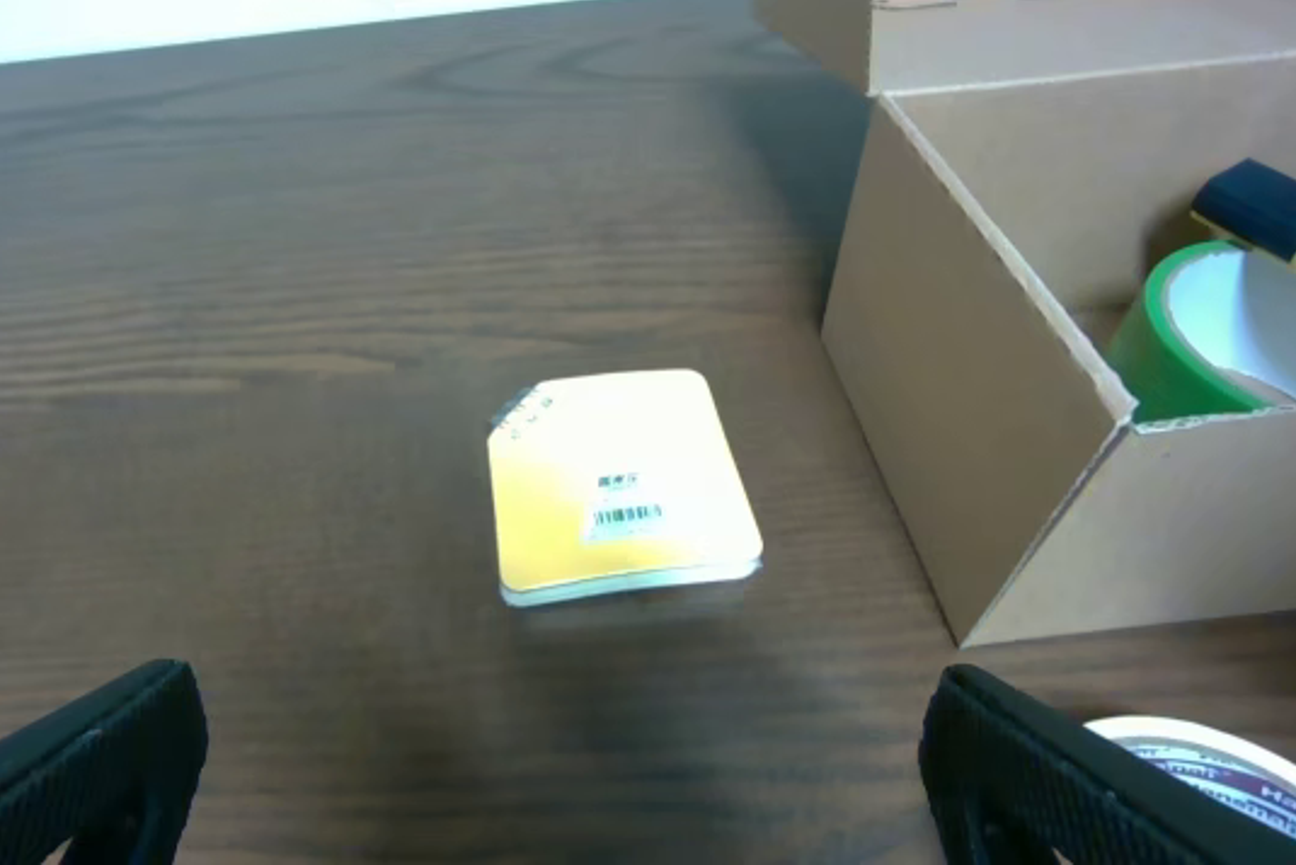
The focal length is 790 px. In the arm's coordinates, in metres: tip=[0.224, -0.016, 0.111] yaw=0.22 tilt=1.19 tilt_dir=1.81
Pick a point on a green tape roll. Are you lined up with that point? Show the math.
Green tape roll: pixel (1236, 306)
Where the gripper would land if it went straight down: below the image
Offset right in the image ≈ 0.225 m
Offset up in the image ≈ 0.167 m
Image right, in the arm's axes = (cos(yaw), sin(yaw)) = (cos(0.22), sin(0.22)) = (0.976, 0.218)
Image up, in the arm's axes = (-sin(yaw), cos(yaw)) = (-0.218, 0.976)
Move = offset right · image right + offset up · image up = 0.225 · (0.976, 0.218) + 0.167 · (-0.218, 0.976) = (0.183, 0.212) m
Target = tip + move = (0.224, -0.016) + (0.183, 0.212) = (0.407, 0.196) m
Length of the move = √(0.183² + 0.212²) = 0.280 m
Lined up (within 0.02 m)? 0.280 ≥ 0.02, so no
